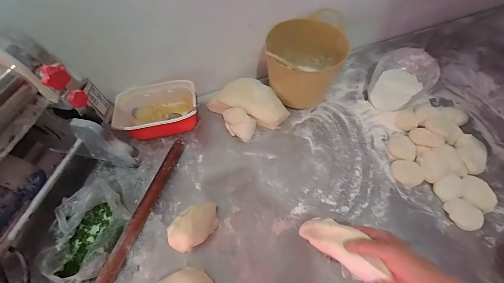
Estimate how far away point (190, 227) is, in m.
0.46
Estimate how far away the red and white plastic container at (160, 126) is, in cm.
62.5
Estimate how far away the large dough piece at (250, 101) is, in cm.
64.4
